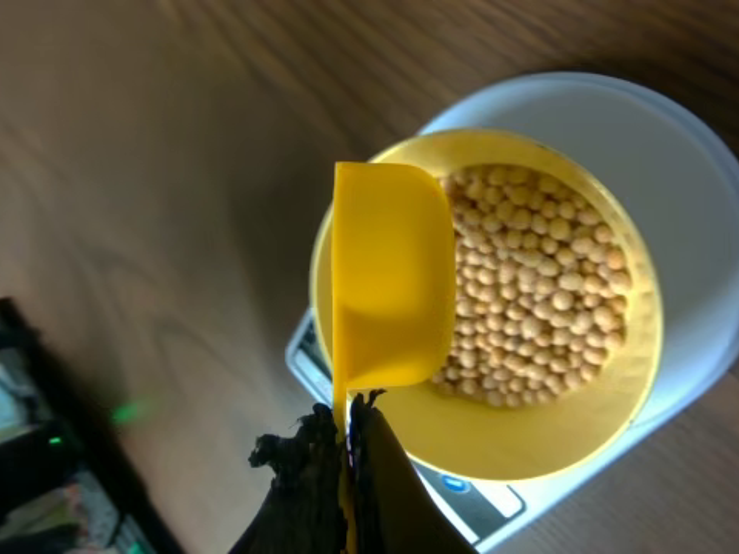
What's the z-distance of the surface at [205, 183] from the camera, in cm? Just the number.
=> 34.2
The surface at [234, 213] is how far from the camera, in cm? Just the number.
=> 33.1
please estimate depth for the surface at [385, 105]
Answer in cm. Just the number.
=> 26.2
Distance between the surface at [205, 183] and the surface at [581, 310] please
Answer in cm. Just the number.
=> 26.0
